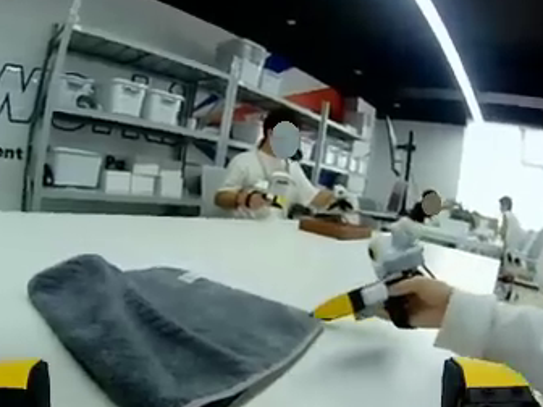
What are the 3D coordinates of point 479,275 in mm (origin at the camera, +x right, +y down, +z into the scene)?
(811, 267, 1130)

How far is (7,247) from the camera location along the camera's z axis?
0.557 meters

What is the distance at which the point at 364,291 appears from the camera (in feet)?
1.293

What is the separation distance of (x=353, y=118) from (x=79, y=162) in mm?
4186

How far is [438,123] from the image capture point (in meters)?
6.129

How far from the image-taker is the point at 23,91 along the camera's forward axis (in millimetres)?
2035

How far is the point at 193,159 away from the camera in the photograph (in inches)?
135.25

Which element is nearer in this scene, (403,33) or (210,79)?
(210,79)

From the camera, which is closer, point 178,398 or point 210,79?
point 178,398

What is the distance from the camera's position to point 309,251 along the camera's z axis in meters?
1.147

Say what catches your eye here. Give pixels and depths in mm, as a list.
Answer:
- towel (170, 336): 351 mm

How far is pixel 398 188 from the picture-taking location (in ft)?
7.815

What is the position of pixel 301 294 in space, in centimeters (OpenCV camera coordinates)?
(6.1, 18.1, 66.5)

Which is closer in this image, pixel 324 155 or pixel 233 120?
pixel 233 120

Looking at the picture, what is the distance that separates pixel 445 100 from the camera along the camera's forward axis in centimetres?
543.5

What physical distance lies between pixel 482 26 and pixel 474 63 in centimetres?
100.5

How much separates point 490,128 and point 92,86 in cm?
634.9

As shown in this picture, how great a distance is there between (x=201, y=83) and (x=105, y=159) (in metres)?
1.186
